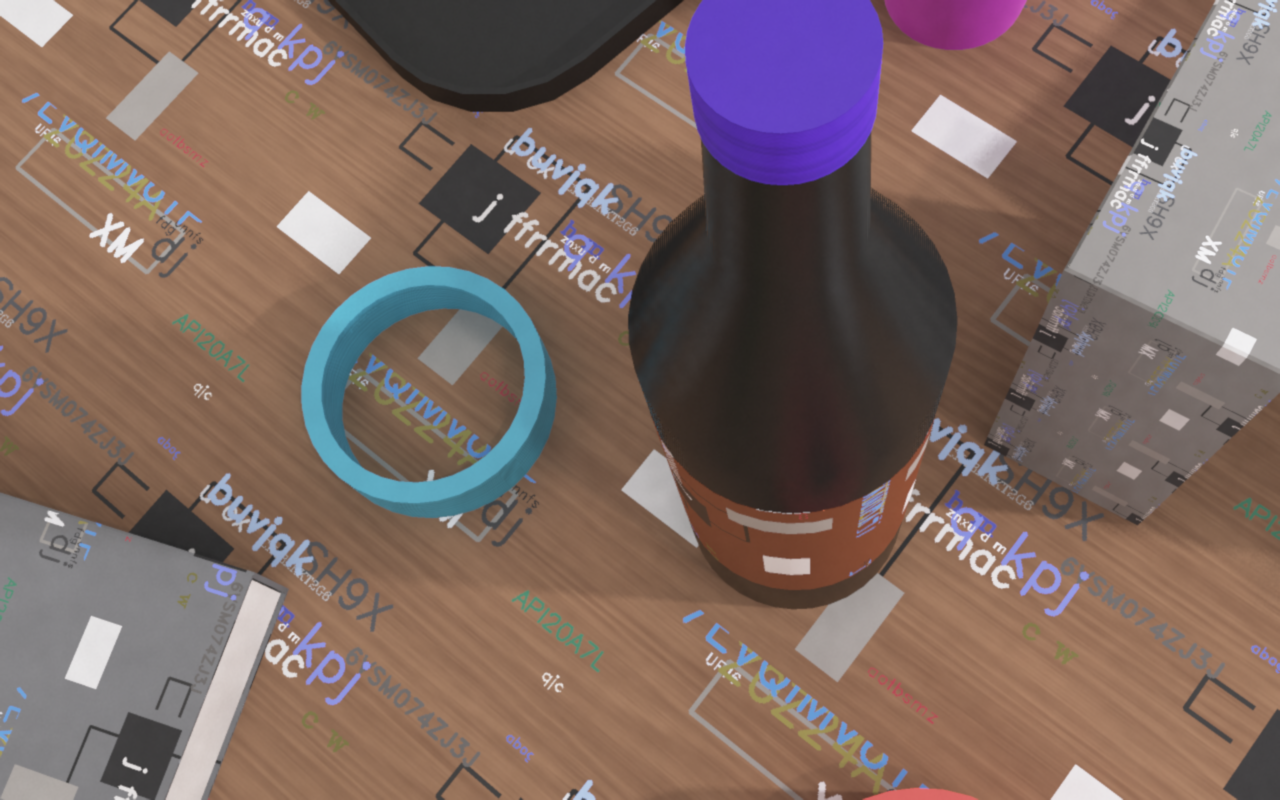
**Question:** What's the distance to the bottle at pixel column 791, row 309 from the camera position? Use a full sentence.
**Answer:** The distance from the camera to the bottle at pixel column 791, row 309 is 10.4 inches.

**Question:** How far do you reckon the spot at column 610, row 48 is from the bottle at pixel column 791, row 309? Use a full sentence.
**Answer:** Measured point to point, the spot at column 610, row 48 and the bottle at pixel column 791, row 309 are 12.3 inches apart.

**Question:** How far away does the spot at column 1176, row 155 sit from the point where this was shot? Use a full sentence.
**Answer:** In camera coordinates, the spot at column 1176, row 155 has a depth of 13.5 inches.

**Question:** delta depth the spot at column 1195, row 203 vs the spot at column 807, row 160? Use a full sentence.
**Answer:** From the camera, the spot at column 1195, row 203 is more distant than the spot at column 807, row 160 by 5.0 inches.

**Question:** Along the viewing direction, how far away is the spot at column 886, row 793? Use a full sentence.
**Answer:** In camera coordinates, the spot at column 886, row 793 has a depth of 16.2 inches.

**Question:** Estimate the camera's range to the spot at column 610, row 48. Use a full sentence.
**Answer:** The photo places the spot at column 610, row 48 at a depth of 21.6 inches.

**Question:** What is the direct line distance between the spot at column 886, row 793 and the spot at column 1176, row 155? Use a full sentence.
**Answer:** Taking depth into account, the spot at column 886, row 793 and the spot at column 1176, row 155 are 8.0 inches apart.

